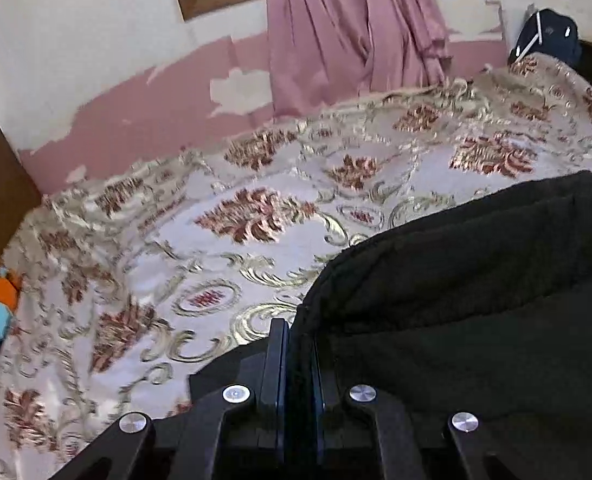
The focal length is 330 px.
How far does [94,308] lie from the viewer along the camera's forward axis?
0.512 meters

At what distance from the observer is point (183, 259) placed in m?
0.457

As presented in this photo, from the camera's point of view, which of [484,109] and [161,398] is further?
[484,109]

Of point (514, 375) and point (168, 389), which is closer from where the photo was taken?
point (514, 375)

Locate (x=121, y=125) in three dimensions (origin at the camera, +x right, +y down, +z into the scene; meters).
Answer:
(-0.651, -0.431, 1.069)

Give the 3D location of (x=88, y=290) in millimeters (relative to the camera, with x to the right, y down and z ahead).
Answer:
(-419, 100, 574)

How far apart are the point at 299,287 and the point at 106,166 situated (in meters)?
1.120

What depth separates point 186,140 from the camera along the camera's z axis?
3.763 ft

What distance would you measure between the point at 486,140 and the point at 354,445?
2.017 ft

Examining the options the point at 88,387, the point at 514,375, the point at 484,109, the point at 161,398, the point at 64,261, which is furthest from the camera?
the point at 484,109

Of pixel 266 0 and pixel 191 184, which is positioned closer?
pixel 191 184

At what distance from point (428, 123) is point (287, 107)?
20.30 inches

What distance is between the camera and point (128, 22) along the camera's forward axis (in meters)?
0.871

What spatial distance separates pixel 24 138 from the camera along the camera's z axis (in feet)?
3.249

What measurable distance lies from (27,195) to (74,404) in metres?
1.054

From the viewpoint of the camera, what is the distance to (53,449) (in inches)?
11.83

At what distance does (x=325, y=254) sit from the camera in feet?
1.511

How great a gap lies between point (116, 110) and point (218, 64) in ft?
1.364

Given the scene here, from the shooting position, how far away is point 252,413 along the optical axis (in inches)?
2.83

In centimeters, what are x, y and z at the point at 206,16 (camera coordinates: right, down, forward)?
(-30.3, -76.0, 91.5)

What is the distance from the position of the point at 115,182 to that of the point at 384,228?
81.5cm

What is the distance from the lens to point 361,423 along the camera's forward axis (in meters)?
0.068

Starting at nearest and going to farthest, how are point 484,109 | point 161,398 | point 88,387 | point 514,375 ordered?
1. point 514,375
2. point 161,398
3. point 88,387
4. point 484,109
